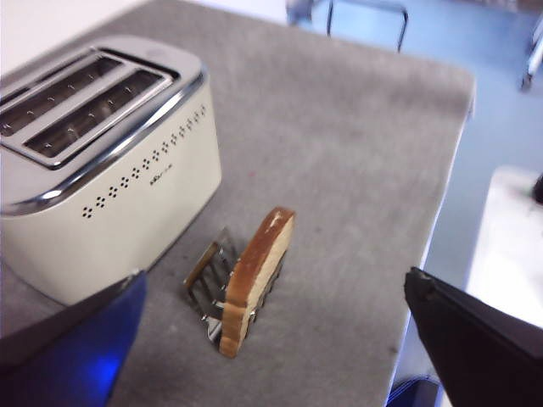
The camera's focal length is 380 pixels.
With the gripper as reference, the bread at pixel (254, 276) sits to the left.
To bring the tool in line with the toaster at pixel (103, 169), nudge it left.
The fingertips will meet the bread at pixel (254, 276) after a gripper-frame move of 17 mm left, 71 mm down and 121 mm forward.
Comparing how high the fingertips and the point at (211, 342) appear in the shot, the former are higher.
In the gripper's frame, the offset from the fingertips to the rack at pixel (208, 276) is 80 mm left, 160 mm down and 268 mm forward.
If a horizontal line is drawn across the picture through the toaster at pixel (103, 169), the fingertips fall below it.
